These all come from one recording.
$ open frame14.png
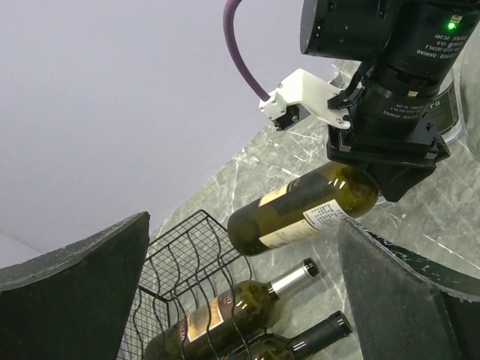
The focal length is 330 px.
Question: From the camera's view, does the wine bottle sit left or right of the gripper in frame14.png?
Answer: right

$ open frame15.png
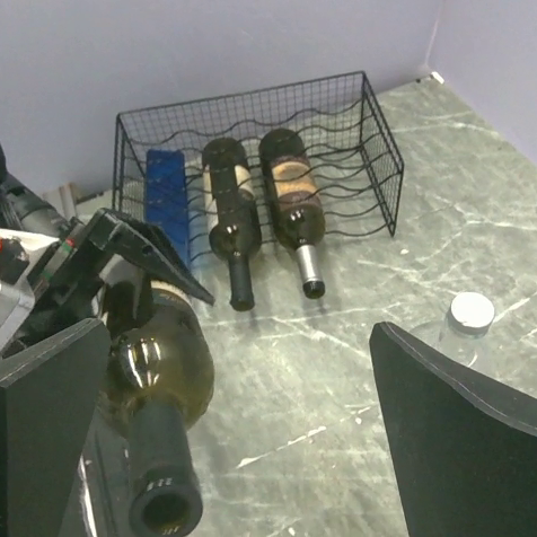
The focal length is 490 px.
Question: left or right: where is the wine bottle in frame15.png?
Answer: left

